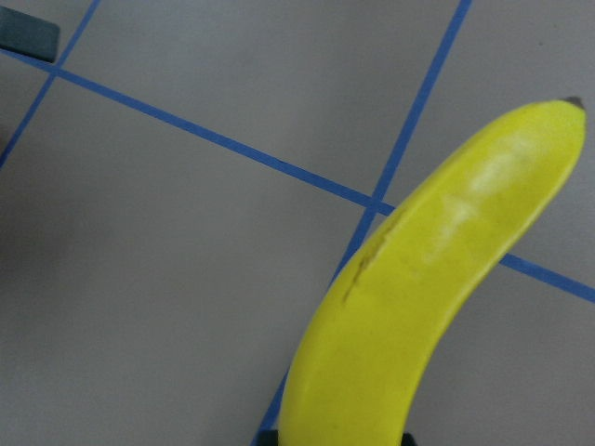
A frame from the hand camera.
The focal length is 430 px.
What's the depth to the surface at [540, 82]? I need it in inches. 14.1 inches
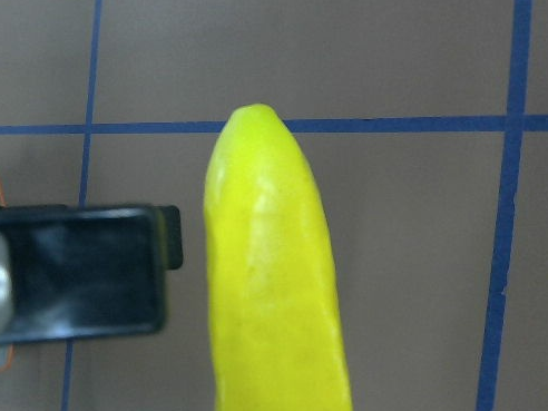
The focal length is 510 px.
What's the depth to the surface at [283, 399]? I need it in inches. 4.6 inches
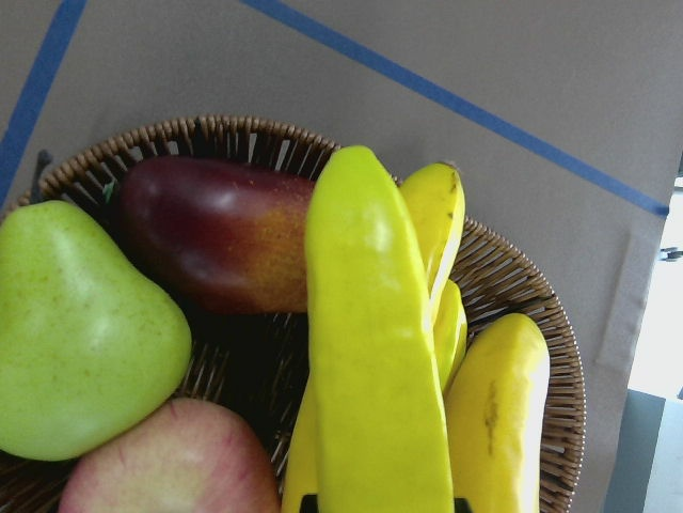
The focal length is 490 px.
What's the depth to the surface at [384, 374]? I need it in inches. 4.7 inches
